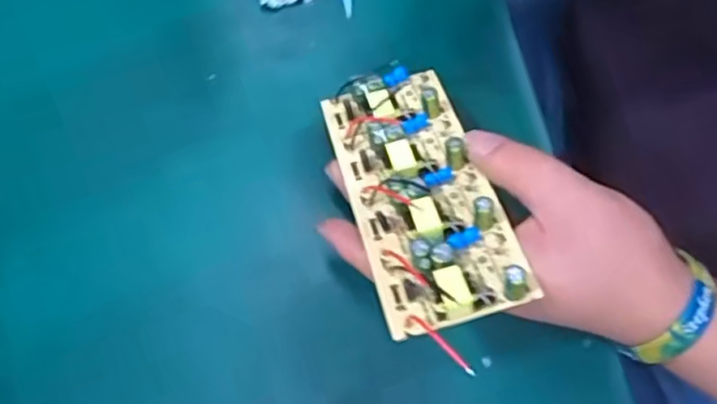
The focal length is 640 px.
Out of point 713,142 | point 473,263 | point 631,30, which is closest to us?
point 473,263

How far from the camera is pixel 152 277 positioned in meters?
0.386

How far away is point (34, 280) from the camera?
376mm

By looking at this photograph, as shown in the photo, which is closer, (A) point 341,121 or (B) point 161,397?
(A) point 341,121

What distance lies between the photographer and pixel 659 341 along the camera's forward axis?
0.883 feet

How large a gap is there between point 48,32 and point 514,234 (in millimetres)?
295

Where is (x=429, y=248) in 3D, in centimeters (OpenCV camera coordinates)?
(2.8, 1.8, 25.4)

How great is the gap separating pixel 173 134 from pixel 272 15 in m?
0.094

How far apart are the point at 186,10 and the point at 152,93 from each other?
0.054 metres

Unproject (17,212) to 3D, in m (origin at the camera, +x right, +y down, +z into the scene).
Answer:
(-0.200, 0.006, 0.377)

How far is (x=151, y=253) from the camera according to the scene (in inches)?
15.31

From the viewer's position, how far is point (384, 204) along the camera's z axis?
0.930ft

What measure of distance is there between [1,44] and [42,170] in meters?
0.076

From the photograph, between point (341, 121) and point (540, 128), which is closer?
point (341, 121)

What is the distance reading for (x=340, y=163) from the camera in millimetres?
305

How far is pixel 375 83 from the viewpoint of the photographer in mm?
317

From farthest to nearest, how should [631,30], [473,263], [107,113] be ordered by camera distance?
[107,113]
[631,30]
[473,263]

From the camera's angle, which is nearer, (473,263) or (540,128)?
(473,263)

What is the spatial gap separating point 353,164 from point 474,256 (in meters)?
0.076

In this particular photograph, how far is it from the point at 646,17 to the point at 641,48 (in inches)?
0.79

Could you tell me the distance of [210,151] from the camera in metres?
0.396

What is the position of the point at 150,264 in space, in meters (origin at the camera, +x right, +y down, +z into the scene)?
(-0.125, 0.038, 0.387)

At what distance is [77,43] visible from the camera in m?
0.383
